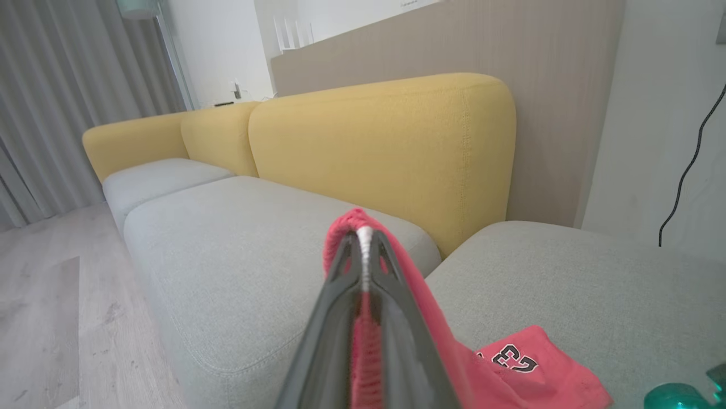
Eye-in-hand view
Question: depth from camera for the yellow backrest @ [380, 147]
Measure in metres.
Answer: About 0.77 metres

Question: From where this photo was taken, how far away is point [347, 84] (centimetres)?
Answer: About 119 centimetres

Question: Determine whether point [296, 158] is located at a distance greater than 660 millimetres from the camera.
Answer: Yes

